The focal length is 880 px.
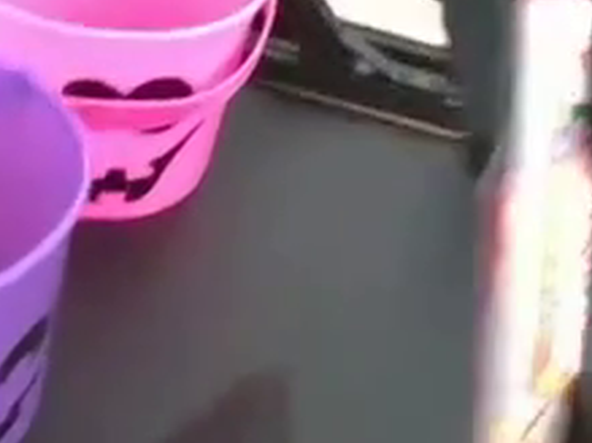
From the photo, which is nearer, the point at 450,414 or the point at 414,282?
the point at 450,414

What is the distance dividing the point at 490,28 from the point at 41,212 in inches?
9.51

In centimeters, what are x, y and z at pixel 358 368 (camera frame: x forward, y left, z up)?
(39.6, -2.9, -6.7)

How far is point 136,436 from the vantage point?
351 millimetres

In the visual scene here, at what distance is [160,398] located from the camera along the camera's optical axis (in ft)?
1.202

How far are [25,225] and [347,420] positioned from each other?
6.06 inches

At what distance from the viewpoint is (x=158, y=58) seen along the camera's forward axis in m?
0.370

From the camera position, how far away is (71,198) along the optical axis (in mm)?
288

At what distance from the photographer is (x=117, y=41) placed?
1.177 feet

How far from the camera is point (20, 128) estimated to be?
0.327 metres

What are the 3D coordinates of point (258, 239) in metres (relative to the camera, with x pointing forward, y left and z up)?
(0.449, 0.018, -0.009)

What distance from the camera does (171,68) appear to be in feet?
1.240

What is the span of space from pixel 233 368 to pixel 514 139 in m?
0.290

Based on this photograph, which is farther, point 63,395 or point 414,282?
point 414,282

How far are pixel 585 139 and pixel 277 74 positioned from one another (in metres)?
0.456

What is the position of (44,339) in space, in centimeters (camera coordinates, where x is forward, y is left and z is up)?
(31.5, 8.8, -4.2)

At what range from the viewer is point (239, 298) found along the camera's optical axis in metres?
0.416

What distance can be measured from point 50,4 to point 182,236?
0.137m

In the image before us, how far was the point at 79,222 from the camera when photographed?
0.436 meters
